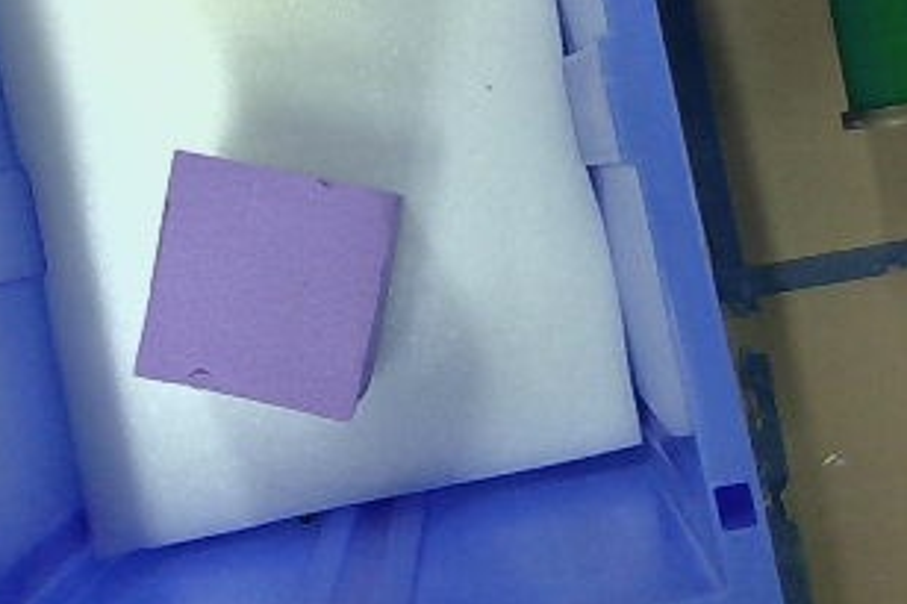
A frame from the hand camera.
[INFO] gripper opening for the purple block @ 269,278 (cm): 6
[INFO] the purple block @ 269,278 distance from lens (cm): 36
